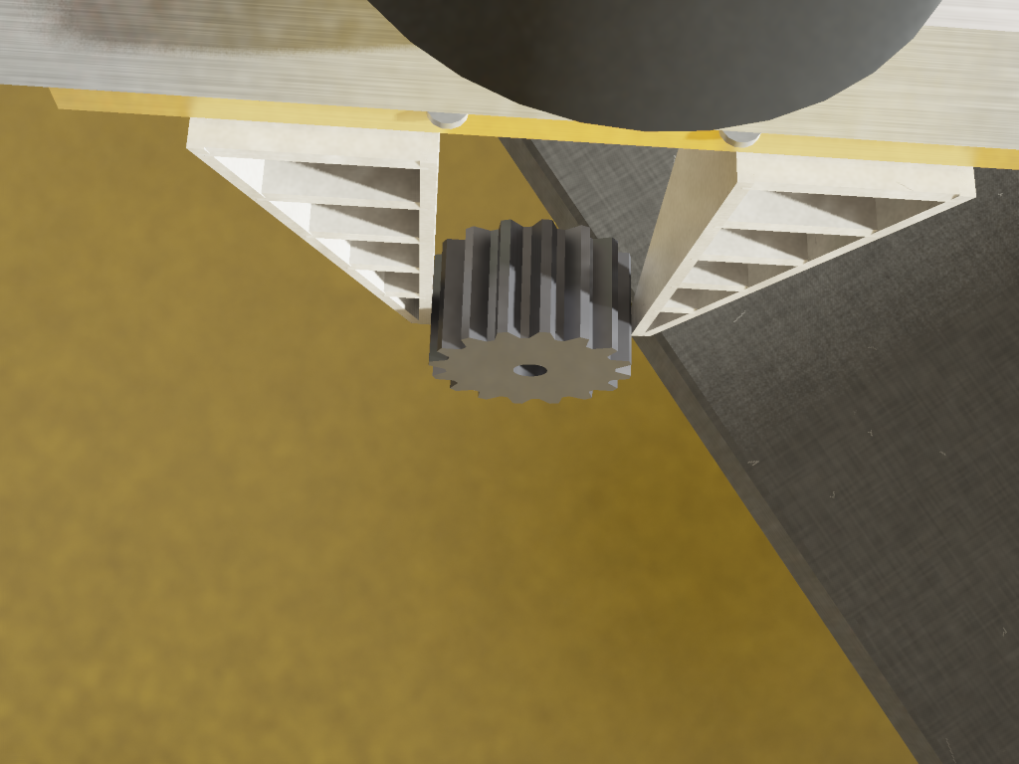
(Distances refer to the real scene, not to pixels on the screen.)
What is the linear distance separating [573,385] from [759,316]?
0.17 m

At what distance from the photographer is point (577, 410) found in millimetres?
1330

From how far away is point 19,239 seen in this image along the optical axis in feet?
4.46

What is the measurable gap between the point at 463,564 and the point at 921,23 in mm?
1204

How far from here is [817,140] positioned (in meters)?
0.15

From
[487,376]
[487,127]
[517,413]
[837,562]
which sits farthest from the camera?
[517,413]

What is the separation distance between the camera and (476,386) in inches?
9.37

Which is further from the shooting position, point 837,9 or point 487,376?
point 487,376

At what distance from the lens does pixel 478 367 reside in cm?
22.9

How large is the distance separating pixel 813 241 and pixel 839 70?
7.7cm

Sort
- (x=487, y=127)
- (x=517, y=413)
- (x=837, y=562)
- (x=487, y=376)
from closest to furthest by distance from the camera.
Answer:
(x=487, y=127) < (x=487, y=376) < (x=837, y=562) < (x=517, y=413)

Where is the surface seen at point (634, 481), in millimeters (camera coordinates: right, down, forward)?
(126, 101, 1317)

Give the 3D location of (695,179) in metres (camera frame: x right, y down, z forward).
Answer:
(0.026, -0.028, 0.181)

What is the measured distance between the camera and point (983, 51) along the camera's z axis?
0.13 m

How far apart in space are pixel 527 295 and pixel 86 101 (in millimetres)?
87

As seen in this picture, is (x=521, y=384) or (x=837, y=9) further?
(x=521, y=384)

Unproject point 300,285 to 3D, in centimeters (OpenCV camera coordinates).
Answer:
(-21.7, -10.0, 135.3)

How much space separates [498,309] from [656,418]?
3.695 feet

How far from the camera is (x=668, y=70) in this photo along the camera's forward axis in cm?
10.4

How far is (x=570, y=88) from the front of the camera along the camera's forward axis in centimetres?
10.8

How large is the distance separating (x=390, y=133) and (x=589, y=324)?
2.92 inches

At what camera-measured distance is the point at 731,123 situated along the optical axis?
113 millimetres

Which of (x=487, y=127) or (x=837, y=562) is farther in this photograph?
(x=837, y=562)
